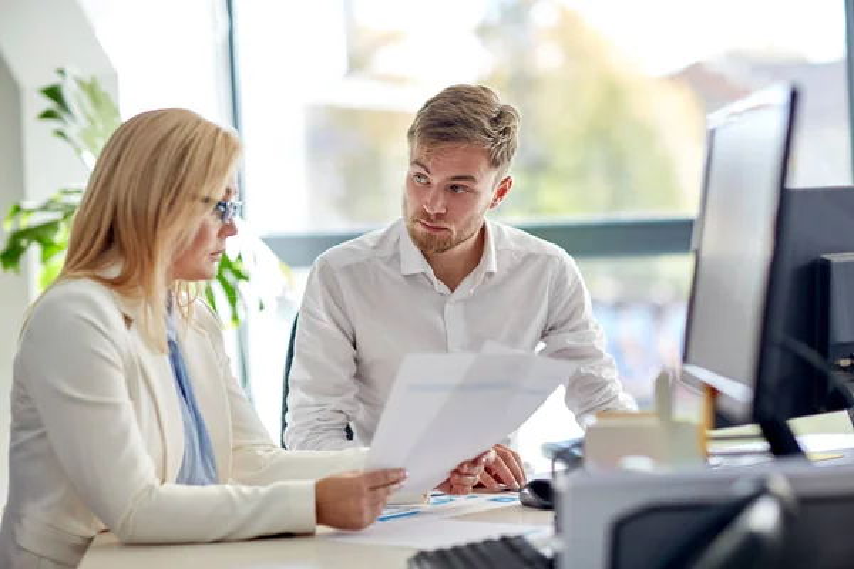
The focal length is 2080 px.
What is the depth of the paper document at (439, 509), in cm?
259.3
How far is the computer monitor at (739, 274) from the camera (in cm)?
235.3
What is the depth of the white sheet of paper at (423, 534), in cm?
240.9
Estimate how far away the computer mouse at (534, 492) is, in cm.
257.0
